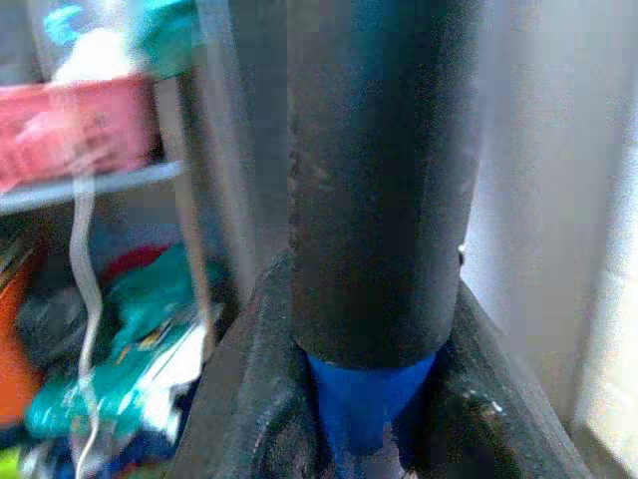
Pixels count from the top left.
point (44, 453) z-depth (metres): 0.729
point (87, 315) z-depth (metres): 0.672
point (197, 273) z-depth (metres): 0.681
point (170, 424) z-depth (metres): 0.659
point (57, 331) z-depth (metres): 0.654
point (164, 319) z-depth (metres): 0.780
